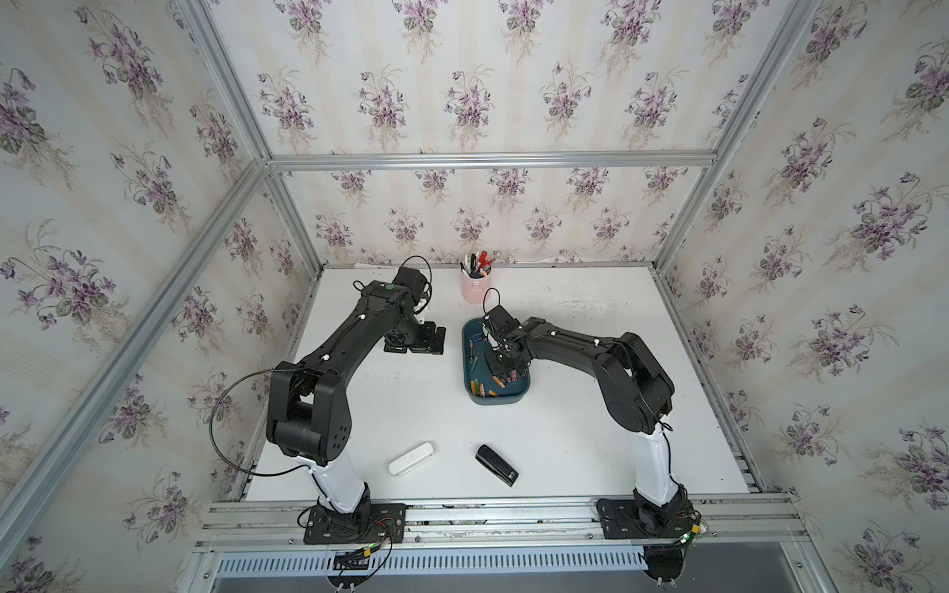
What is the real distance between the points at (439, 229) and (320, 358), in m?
0.741
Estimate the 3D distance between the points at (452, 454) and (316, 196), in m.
0.814
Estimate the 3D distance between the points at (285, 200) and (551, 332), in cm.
84.7
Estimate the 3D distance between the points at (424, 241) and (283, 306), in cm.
47.3
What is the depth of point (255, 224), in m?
0.924
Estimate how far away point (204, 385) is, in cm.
76.9
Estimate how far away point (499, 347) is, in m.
0.864
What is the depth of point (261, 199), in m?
0.974
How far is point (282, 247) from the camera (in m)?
1.074
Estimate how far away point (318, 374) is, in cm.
48.1
